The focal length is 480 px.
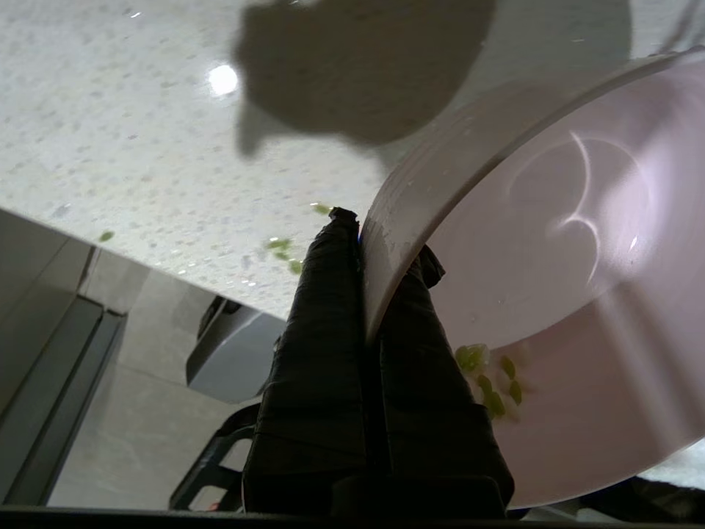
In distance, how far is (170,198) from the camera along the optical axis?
0.245 m

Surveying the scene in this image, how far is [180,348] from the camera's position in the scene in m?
1.411

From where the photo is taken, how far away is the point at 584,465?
0.540 ft

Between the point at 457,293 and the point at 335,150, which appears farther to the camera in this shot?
the point at 335,150

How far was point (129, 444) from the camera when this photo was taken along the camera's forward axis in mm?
1629

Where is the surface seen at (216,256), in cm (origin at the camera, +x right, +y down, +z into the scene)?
(-7.7, -0.4, 26.6)

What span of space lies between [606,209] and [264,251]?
16.9cm

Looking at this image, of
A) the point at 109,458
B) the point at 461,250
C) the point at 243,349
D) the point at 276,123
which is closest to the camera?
the point at 461,250

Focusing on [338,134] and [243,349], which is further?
[243,349]

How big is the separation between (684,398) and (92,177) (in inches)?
10.45

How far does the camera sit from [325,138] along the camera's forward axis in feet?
0.798

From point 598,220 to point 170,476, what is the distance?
6.395 feet

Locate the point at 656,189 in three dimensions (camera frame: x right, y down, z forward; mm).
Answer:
(97, -24, 160)

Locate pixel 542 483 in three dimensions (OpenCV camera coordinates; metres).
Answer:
(0.062, 0.072, 0.160)

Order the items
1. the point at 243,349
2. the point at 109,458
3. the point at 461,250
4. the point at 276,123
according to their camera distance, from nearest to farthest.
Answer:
the point at 461,250 → the point at 276,123 → the point at 243,349 → the point at 109,458

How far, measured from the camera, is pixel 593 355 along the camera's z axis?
18.0cm

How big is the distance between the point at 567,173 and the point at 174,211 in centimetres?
18.7

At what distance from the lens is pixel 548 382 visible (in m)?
0.181

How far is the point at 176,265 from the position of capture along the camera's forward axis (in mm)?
266

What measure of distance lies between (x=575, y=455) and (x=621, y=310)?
0.054 metres

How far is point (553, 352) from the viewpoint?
0.185 m

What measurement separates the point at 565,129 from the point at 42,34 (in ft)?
0.707

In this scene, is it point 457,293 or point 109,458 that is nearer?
point 457,293
